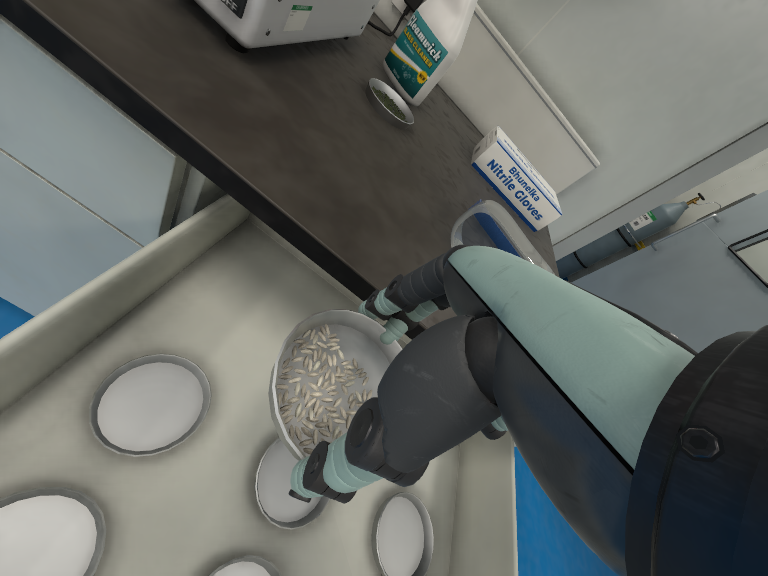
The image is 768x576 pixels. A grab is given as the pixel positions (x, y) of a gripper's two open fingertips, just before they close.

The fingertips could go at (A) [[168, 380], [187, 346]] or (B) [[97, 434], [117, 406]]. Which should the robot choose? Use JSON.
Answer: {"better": "A", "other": "too_narrow"}

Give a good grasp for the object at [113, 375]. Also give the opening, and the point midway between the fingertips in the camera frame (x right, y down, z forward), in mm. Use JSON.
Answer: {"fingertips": [[128, 474], [133, 430]], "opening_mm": 34, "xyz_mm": [-217, 141, 260]}

